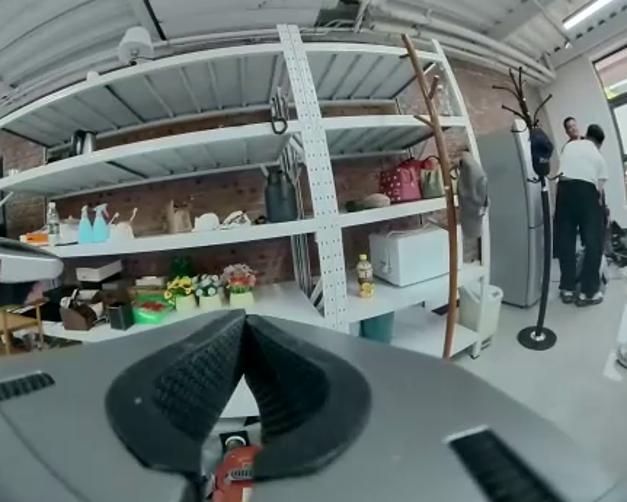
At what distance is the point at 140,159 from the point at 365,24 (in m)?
2.038

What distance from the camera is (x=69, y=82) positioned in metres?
0.761

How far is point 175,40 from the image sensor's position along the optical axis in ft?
3.024

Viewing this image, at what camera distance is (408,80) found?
1.275 meters

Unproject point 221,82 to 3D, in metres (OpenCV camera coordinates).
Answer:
(-0.464, -0.934, 0.916)

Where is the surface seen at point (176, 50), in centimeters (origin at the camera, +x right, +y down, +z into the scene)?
(-95.8, -152.9, 101.5)

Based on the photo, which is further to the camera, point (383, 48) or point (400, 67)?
point (400, 67)

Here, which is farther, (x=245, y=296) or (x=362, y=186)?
(x=362, y=186)

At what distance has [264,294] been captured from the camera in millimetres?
1305

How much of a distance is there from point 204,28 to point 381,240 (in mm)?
1929

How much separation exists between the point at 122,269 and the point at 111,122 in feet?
3.608

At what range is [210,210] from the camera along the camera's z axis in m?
1.365

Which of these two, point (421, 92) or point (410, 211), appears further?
point (421, 92)

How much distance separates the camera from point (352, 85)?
1.260 meters

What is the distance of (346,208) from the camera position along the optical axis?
3.400ft

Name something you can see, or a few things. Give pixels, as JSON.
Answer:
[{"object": "red vacuum cleaner", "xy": [234, 476]}]

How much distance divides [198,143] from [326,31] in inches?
60.67

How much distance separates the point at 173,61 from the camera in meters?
0.612
